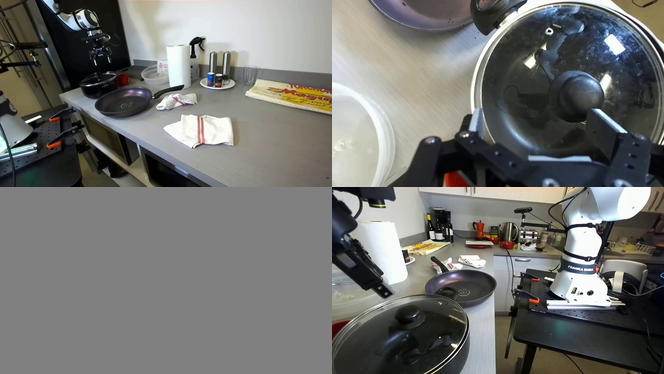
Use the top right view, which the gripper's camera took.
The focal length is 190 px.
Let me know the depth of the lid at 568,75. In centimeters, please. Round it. Estimated at 21 centimeters.
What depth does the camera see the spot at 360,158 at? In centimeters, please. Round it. That's 38 centimeters.
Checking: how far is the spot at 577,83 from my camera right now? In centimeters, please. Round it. Close to 20 centimeters.
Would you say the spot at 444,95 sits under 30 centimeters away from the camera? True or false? False.
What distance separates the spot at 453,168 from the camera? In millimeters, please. Roughly 113 millimeters.
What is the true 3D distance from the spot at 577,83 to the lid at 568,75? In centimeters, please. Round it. roughly 2 centimeters
